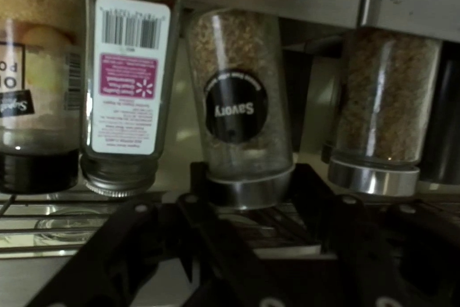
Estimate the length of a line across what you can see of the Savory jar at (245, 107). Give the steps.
Real span ≈ 4.1 cm
Edges: (197, 113), (286, 102)
Span in the image = √((286 - 197)² + (113 - 102)²) = 90 px
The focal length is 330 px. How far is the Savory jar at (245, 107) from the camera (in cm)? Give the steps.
Distance from the camera = focal length × real span / span in the image = 330 × 4.1 / 90 = 15.0 cm
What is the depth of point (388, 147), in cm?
16.2
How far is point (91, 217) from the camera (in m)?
0.18
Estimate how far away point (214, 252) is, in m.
0.09
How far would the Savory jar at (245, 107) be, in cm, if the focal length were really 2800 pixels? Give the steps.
Distance from the camera = focal length × real span / span in the image = 2800 × 4.1 / 90 = 127.6 cm
